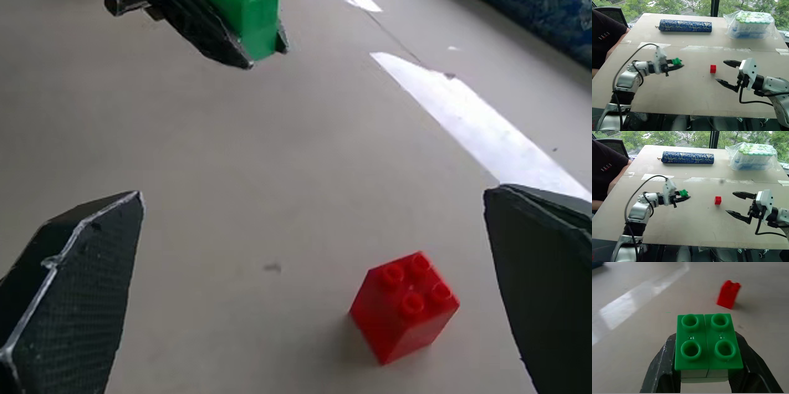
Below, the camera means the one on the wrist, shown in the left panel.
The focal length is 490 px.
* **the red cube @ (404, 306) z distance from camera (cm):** 20.8
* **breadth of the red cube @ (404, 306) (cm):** 4.6
